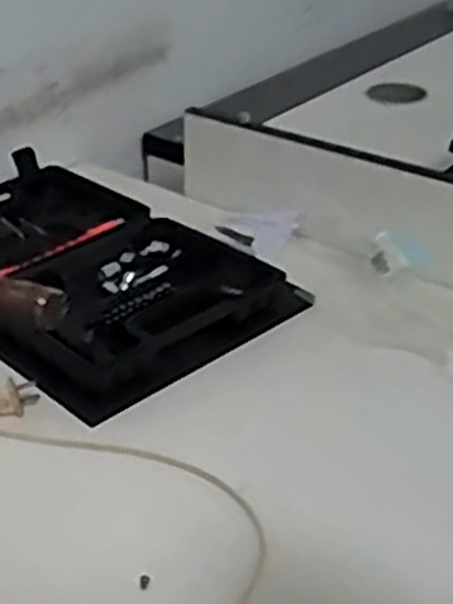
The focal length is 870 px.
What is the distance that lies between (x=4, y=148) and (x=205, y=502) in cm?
50.8

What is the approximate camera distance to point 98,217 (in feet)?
2.842

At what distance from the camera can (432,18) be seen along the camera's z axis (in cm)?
147.4

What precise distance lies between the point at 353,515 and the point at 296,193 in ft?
1.349

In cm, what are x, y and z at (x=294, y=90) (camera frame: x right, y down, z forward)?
(11.0, -35.0, 153.6)

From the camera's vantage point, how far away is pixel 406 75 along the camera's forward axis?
48.63 inches

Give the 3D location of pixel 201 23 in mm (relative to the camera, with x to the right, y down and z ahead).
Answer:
(-43, -437, 1445)

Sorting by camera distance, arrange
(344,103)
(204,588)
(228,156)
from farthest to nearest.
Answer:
(344,103), (228,156), (204,588)

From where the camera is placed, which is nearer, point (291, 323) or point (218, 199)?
point (291, 323)

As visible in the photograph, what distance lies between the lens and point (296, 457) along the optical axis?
566 mm

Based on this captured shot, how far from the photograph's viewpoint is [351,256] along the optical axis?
0.820m

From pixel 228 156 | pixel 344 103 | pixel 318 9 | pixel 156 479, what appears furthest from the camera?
pixel 318 9

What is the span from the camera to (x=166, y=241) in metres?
0.813

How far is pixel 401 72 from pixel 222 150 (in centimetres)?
43.1

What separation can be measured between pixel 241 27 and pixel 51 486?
3.422 feet

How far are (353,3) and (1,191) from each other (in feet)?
2.276

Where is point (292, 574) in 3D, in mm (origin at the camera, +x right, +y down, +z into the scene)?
(39, 159, 500)

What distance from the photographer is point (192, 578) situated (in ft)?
1.643

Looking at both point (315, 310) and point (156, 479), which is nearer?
point (156, 479)

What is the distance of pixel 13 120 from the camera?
3.045 ft

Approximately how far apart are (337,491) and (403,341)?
8.13 inches

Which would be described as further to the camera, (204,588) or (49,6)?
(49,6)

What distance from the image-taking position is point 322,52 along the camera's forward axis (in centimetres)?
146.7
